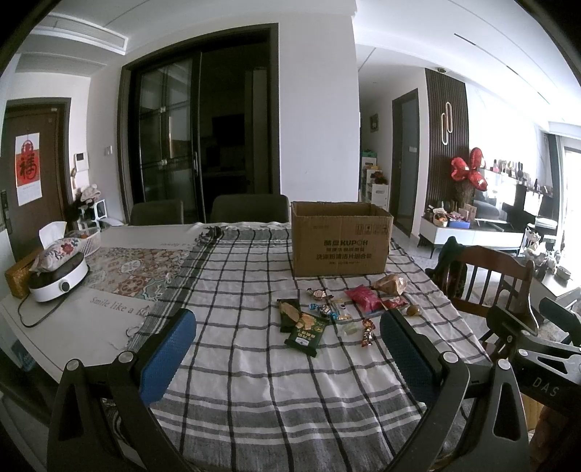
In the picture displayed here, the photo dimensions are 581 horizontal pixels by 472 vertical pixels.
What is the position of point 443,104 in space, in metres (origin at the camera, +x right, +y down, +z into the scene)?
(1.871, -1.707, 1.776)

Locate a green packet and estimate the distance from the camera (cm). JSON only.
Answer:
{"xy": [304, 331], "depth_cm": 33.8}

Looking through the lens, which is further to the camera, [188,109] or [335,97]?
[188,109]

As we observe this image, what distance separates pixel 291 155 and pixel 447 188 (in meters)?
2.06

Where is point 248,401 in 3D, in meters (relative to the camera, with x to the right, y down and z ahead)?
(-0.050, 0.197, 0.233)

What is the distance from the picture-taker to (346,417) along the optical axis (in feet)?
0.68

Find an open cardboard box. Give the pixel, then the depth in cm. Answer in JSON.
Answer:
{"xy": [342, 239], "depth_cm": 48.4}

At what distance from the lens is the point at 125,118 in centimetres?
144.5

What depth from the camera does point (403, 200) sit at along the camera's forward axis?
3059 millimetres

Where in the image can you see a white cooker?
(57, 278)

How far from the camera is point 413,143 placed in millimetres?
2524

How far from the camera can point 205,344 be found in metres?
0.32

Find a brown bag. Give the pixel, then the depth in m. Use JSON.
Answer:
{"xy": [391, 282], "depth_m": 0.432}

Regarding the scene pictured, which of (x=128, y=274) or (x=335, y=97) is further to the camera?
(x=335, y=97)

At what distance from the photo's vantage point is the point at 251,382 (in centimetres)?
26.2

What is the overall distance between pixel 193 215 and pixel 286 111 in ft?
3.89

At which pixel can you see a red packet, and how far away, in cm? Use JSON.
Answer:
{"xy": [363, 295], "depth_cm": 41.3}

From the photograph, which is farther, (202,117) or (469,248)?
(202,117)

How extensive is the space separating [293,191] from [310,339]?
56.05 inches

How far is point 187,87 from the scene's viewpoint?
1418 mm

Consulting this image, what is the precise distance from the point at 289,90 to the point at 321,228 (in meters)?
1.40

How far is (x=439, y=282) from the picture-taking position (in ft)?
1.81
